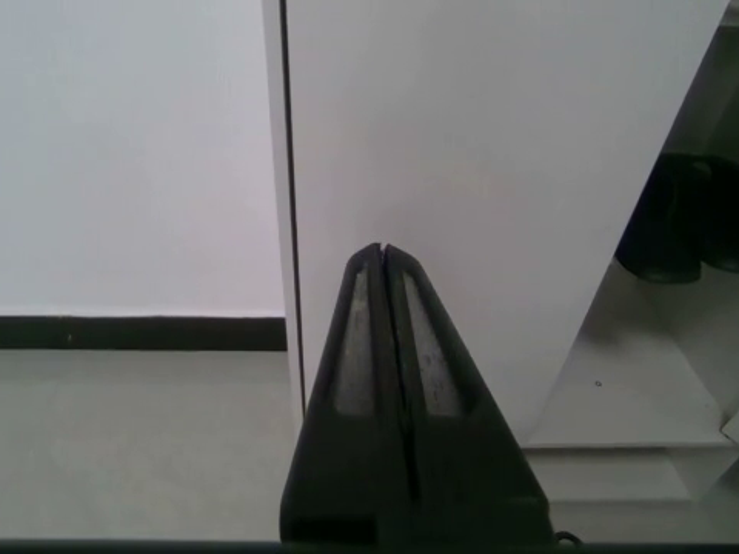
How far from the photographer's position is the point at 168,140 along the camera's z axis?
0.608 m

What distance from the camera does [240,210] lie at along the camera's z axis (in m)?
0.674

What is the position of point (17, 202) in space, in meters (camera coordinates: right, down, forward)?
(-0.469, -0.100, 0.646)

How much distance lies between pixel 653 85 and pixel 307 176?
0.728 feet

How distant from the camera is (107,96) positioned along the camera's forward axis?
1.875ft

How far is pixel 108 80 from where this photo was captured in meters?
0.561

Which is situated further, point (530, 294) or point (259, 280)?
point (259, 280)

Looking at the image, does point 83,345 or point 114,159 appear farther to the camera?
point 83,345

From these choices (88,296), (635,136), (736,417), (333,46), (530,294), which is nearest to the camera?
(333,46)

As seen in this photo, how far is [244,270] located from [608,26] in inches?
22.02

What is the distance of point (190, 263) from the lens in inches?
28.49

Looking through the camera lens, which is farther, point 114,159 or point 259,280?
point 259,280

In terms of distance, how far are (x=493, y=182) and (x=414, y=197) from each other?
5.5 centimetres

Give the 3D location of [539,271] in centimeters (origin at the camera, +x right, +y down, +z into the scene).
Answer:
(13.4, -0.4, 41.0)

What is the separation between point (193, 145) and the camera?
613 millimetres

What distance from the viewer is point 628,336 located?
71.6 cm

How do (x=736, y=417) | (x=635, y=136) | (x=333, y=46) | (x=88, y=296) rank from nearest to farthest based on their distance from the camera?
(x=333, y=46) < (x=635, y=136) < (x=736, y=417) < (x=88, y=296)

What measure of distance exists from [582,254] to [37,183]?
0.647m

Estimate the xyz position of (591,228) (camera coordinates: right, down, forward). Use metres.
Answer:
(0.165, -0.036, 0.388)

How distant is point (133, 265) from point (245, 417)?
27.7 cm

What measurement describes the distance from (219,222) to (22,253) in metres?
0.295

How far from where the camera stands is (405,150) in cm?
33.1

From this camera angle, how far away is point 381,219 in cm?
36.2
